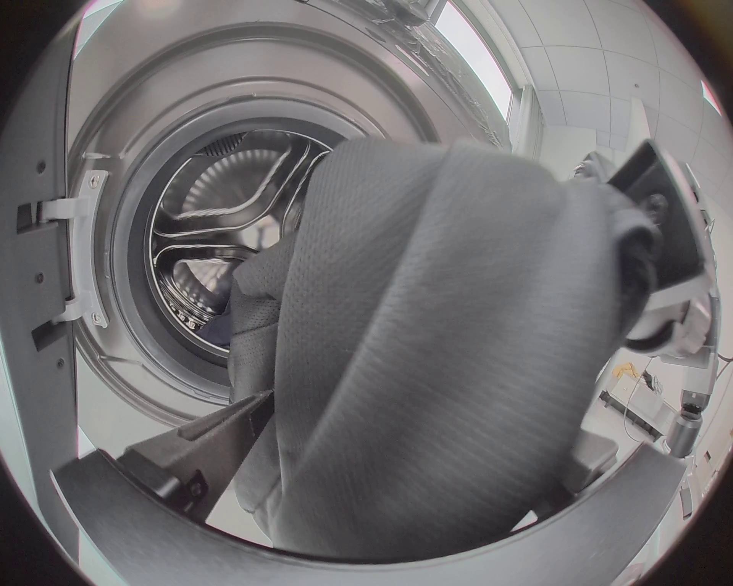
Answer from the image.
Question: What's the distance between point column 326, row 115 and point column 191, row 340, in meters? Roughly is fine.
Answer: Just about 0.28 meters.

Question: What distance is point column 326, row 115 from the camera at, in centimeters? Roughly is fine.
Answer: About 13 centimeters from the camera.

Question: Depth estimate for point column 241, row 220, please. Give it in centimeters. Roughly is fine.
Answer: Its depth is about 34 centimeters.

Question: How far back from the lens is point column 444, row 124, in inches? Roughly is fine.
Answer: Depth: 7 inches.

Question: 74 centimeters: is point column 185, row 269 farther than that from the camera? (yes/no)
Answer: No

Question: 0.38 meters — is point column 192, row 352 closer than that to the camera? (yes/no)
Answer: Yes

